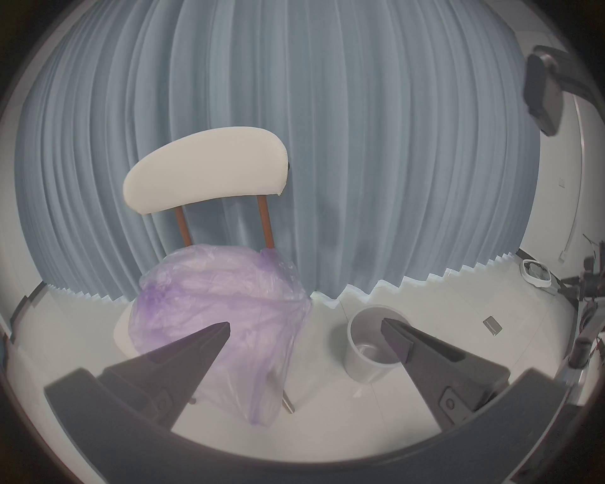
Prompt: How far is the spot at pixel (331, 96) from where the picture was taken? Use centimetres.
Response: 41.9 centimetres.

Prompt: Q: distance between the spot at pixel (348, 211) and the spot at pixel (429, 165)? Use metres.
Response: Best guess: 0.427 metres.

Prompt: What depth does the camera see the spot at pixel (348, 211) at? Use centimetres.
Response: Roughly 62.8 centimetres.

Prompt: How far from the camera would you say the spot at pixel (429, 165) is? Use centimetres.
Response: The camera is 55.0 centimetres from the spot at pixel (429, 165).

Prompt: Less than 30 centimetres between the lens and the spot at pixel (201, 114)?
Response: no

